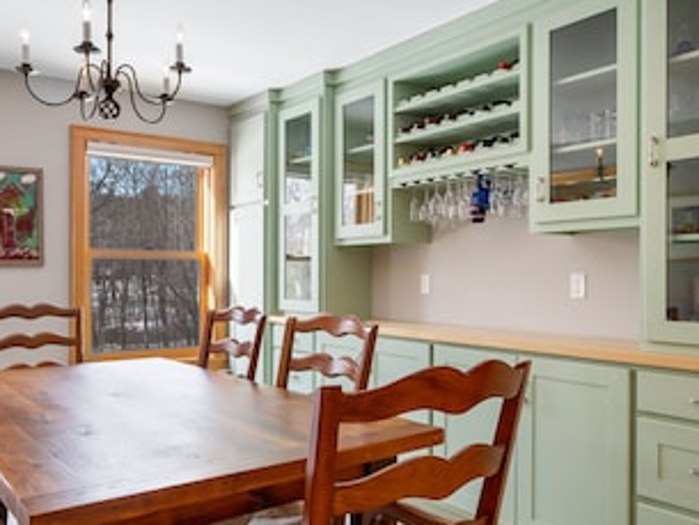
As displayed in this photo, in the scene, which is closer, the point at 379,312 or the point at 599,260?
the point at 599,260

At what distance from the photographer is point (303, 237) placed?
14.5ft

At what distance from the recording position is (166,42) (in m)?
3.64

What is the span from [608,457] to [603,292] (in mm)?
868

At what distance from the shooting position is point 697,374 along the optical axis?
2338 millimetres

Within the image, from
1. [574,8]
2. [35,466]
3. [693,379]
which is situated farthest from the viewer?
[574,8]

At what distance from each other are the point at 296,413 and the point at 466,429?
1462mm

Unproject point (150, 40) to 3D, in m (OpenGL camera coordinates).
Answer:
(-1.07, 1.18, -3.59)

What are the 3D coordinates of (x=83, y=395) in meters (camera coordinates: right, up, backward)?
(-0.87, -0.43, -2.13)

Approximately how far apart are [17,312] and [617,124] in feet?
8.74

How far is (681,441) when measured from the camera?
2.37 metres

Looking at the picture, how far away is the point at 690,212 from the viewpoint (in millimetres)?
2495

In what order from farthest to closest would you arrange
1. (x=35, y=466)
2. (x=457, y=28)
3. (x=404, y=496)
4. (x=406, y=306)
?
1. (x=406, y=306)
2. (x=457, y=28)
3. (x=35, y=466)
4. (x=404, y=496)

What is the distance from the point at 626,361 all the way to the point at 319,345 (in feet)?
6.23

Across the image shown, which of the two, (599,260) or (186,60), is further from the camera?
(186,60)

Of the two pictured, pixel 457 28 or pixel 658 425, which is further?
pixel 457 28

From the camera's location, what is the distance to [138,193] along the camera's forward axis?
4.67 m

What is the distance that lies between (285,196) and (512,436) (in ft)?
11.2

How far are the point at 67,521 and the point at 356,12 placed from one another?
111 inches

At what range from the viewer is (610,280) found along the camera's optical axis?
124 inches

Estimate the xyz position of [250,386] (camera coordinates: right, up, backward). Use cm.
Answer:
(-35, -44, -235)

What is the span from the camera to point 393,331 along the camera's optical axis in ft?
11.5

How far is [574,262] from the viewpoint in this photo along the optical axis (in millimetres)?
3311
